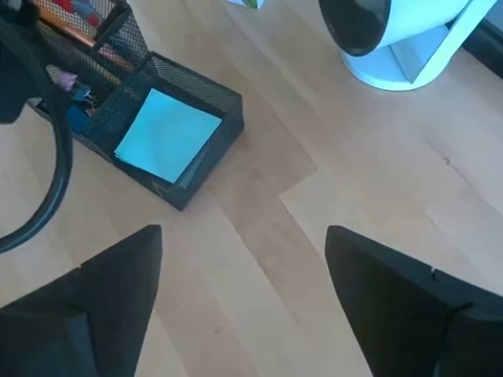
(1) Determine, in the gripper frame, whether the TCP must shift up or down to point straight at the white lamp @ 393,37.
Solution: Go up.
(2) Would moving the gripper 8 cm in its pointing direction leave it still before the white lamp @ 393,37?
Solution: Yes
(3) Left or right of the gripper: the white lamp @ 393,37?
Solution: For the white lamp @ 393,37, it's right.
